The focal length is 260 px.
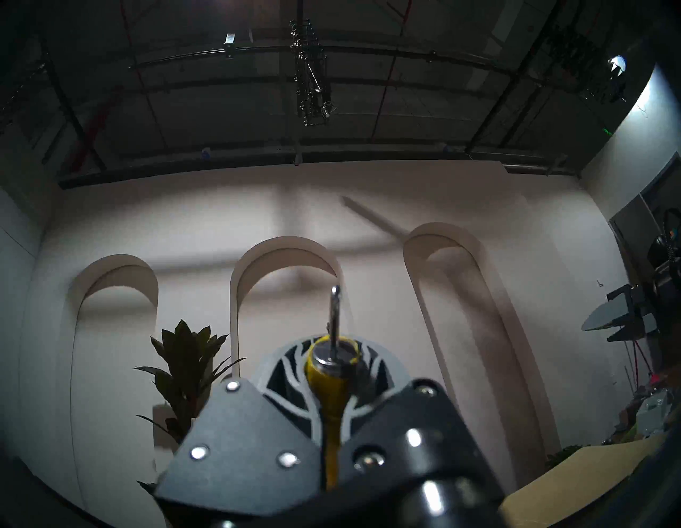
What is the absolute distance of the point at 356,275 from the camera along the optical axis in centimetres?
189.3

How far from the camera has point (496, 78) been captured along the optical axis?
266.0 cm

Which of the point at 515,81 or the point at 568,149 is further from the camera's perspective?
the point at 568,149

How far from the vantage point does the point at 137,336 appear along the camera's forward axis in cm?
166.2

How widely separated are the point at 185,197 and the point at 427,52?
8.113 feet

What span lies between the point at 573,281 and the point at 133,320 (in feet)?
12.247

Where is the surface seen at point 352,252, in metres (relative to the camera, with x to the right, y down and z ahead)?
(0.131, -0.073, 1.986)

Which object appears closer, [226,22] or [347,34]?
[226,22]

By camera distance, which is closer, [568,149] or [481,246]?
[481,246]

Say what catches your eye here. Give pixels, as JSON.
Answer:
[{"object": "knife", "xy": [330, 379]}]

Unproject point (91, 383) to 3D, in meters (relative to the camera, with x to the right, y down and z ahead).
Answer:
(-1.705, 0.846, 1.454)

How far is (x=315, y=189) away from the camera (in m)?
2.268

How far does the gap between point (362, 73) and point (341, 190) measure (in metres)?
1.314

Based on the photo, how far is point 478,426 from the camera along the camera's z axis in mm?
1635

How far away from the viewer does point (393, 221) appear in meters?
2.188

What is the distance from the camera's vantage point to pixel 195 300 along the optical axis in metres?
1.662

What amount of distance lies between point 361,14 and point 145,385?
314.8 centimetres

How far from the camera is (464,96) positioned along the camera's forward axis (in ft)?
9.568
